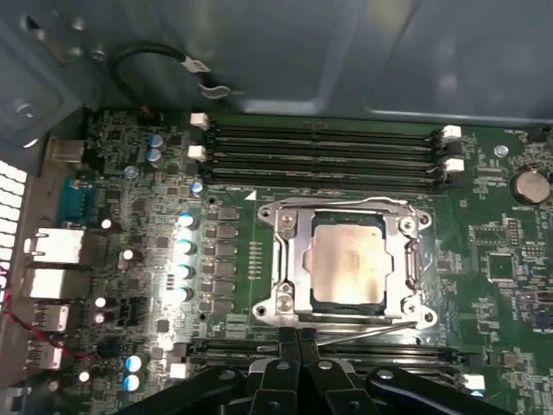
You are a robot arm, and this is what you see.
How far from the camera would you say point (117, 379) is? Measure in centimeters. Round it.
Estimated at 18 cm.
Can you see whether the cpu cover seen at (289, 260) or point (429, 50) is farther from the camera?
I'd go with the cpu cover seen at (289, 260).
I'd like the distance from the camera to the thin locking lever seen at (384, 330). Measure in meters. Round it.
I'd say 0.19 m.
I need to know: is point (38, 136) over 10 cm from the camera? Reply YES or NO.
YES
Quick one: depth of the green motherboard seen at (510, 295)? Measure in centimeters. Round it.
Maybe 20 cm.
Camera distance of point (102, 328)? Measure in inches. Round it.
I'd say 7 in.
